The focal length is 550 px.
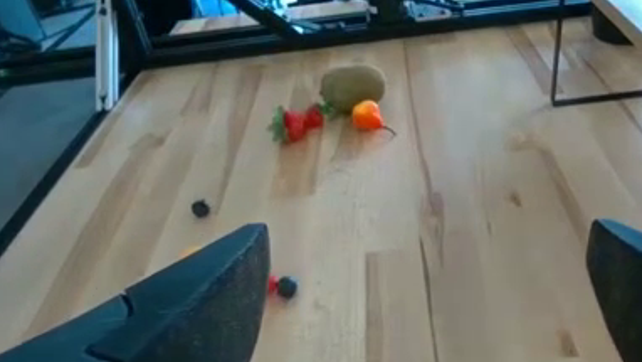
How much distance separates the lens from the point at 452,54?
0.677 metres

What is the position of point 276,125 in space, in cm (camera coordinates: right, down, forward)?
(-4.5, -6.0, 59.6)

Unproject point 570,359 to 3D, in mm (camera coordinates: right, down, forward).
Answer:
(151, 108, 316)

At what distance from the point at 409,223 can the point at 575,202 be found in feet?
0.448

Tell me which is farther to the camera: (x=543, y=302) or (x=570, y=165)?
(x=570, y=165)

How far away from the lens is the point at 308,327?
1.244ft

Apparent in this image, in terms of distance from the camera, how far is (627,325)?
88mm

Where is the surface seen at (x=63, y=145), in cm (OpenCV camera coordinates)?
(-29.0, -4.1, 66.2)

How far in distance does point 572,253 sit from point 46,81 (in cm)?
75.3

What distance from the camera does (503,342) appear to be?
1.103ft

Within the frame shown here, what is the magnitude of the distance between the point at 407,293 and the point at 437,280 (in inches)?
0.96

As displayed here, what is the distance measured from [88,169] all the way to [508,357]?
18.46 inches

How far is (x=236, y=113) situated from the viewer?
2.133 feet

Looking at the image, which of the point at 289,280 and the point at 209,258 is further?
the point at 289,280

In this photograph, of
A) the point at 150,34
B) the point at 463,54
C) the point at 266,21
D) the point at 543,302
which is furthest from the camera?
the point at 150,34

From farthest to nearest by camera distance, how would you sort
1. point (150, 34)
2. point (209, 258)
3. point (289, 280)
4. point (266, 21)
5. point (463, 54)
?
point (150, 34) → point (266, 21) → point (463, 54) → point (289, 280) → point (209, 258)

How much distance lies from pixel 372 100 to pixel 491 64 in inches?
6.60

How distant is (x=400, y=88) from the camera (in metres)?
0.630

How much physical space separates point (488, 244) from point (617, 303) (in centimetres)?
32.3

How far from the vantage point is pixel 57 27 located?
3.528m

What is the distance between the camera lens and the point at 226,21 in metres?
0.872

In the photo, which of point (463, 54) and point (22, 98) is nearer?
point (463, 54)

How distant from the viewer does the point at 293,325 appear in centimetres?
38.3
